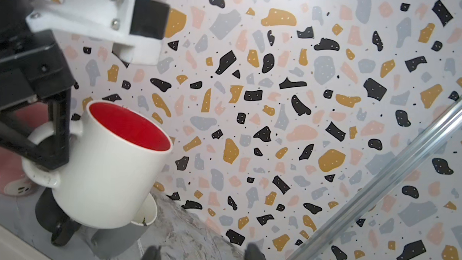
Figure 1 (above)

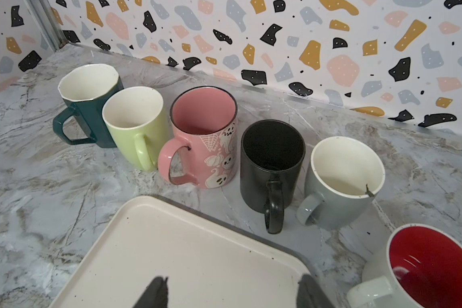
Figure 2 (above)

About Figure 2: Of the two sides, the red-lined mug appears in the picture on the right.
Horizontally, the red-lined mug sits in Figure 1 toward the left.
